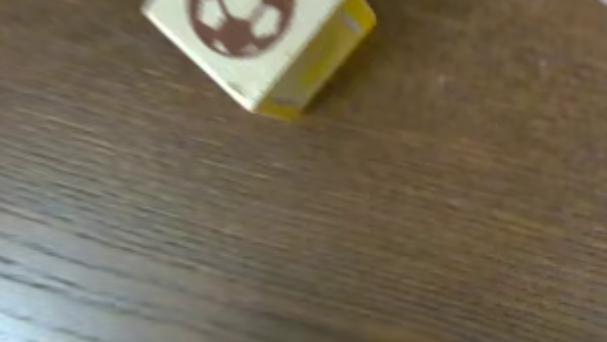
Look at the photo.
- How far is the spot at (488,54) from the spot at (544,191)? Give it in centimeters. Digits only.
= 3.2
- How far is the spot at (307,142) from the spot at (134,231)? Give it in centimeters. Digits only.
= 5.1
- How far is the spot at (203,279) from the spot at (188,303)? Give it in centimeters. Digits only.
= 0.8
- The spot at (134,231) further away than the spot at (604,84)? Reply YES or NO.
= YES
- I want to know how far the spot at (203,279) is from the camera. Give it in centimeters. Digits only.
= 16.0
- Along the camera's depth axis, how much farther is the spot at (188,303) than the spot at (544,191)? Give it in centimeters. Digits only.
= 2.3
